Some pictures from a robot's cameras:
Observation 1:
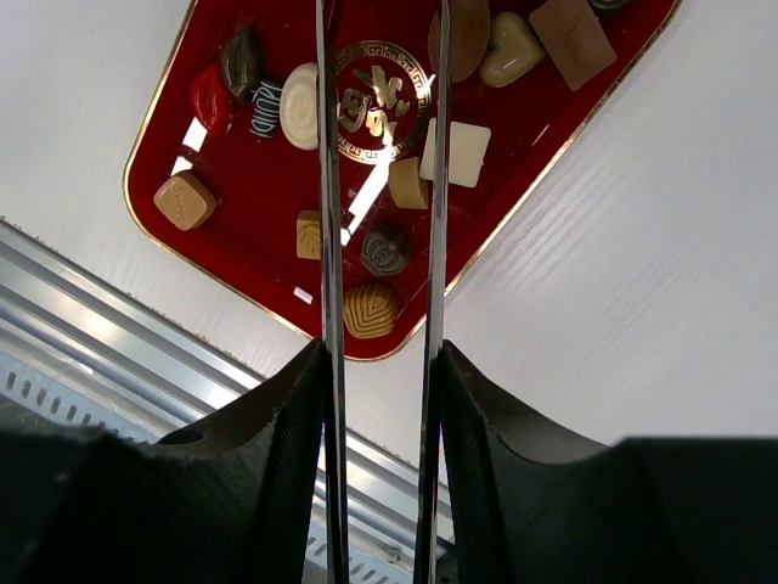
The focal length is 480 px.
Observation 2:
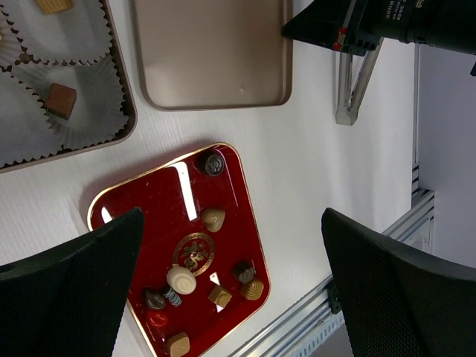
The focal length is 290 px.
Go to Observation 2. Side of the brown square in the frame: left.
